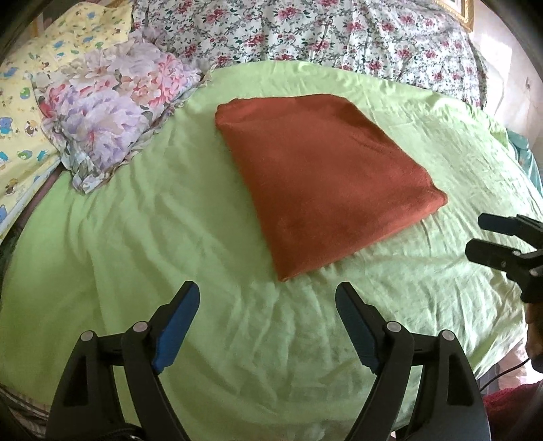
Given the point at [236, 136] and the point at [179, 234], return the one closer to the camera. the point at [179, 234]
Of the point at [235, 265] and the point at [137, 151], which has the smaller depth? the point at [235, 265]
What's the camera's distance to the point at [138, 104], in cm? 28.7 cm
